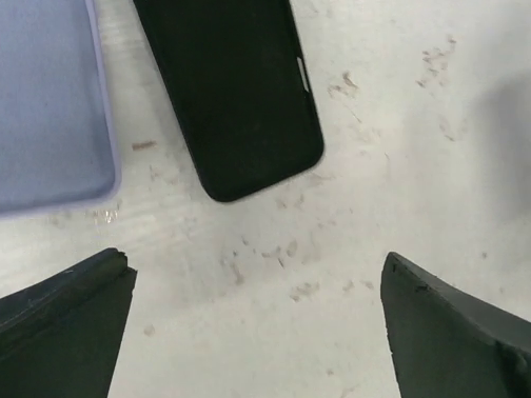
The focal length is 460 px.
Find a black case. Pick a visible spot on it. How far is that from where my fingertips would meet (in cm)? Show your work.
Where the fingertips would meet: at (252, 259), depth ≈ 14.9 cm
Black case: at (230, 66), depth ≈ 24.0 cm
Ahead = object depth − fingertip depth = 24.0 − 14.9 = 9.1 cm
Right of the fingertips ≈ -1.5 cm
Down from the fingertips ≈ -9.1 cm
Total distance = √(ahead² + right² + down²) = √(9.1² + (-1.5)² + (-9.1)²) = 13.0 cm
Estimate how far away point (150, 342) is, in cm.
27.4
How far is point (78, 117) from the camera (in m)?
0.222
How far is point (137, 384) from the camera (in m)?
0.279
